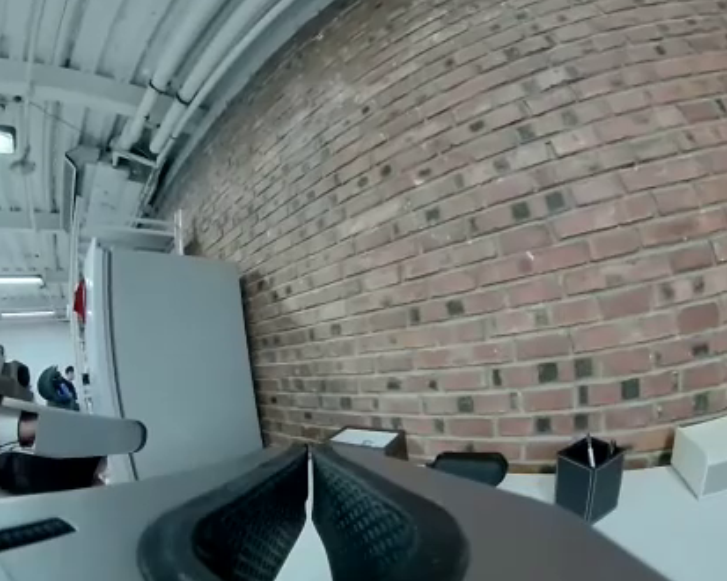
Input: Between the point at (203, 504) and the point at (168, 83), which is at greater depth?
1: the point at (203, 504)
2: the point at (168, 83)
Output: 2: the point at (168, 83)
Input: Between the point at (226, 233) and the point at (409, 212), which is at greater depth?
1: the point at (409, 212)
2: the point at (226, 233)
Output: 2: the point at (226, 233)
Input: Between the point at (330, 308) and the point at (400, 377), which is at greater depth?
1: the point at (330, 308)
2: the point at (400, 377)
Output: 1: the point at (330, 308)
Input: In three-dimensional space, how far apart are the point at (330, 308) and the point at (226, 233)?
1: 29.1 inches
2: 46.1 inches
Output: 1: 29.1 inches
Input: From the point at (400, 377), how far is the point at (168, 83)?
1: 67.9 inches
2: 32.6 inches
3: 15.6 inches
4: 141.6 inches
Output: 1: 67.9 inches
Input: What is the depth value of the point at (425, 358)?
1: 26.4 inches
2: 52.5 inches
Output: 1: 26.4 inches
